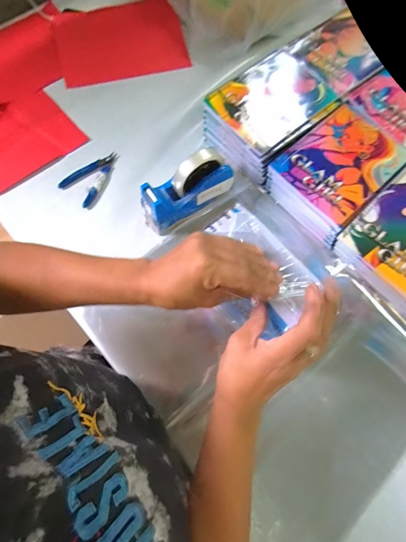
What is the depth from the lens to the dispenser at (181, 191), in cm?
49.7
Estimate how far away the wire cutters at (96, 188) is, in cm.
56.1
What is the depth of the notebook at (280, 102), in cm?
52.5
